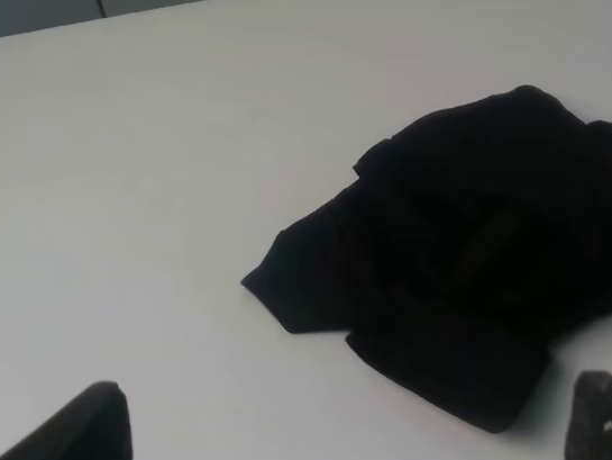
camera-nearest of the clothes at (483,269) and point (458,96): the clothes at (483,269)
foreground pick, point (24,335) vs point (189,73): point (24,335)
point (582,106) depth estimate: 54.7cm
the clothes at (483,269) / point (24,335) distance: 28.8cm
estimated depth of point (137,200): 51.1cm
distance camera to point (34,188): 52.2cm
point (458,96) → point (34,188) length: 34.6cm
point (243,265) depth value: 47.0cm
